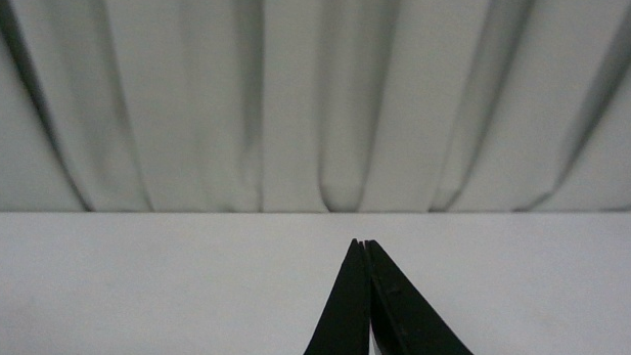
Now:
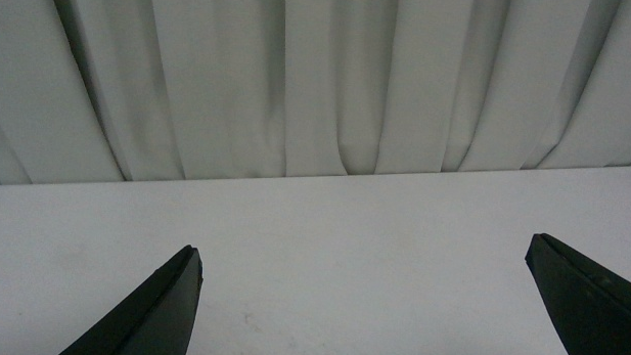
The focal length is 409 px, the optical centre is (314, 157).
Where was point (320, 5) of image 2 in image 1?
[303, 45]
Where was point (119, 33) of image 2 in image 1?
[73, 61]
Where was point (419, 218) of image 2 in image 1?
hidden
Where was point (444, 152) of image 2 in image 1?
[433, 194]
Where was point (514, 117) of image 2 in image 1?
[510, 164]
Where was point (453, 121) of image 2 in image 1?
[444, 165]
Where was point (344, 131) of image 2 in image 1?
[326, 170]
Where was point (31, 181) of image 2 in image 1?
out of view
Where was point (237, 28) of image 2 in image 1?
[209, 62]
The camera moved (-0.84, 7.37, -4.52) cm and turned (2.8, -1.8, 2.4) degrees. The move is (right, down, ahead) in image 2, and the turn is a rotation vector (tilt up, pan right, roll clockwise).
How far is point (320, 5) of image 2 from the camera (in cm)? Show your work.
In image 1: (303, 45)
Lens distortion: small
Corrected for the turn = (303, 45) rotated by (-2.8, 1.8, -2.4) degrees = (312, 67)
Parallax in y = 67 − 5 = 62 px
Pixels from centre = 67 − 157 = -90 px
Depth = (focal length × move down − pixels from centre × move ahead) / parallax = (409 × 7.37 − (-90) × (-4.52)) / 62 = (3014.33 − 406.8) / 62 = 2607.53 / 62 = 42.1 cm
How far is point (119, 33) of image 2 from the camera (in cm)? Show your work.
In image 1: (73, 61)
Lens distortion: small
Corrected for the turn = (73, 61) rotated by (-2.8, 1.8, -2.4) degrees = (89, 93)
Parallax in y = 93 − 33 = 60 px
Pixels from centre = 93 − 157 = -64 px
Depth = (focal length × move down − pixels from centre × move ahead) / parallax = (409 × 7.37 − (-64) × (-4.52)) / 60 = (3014.33 − 289.28) / 60 = 2725.05 / 60 = 45.4 cm
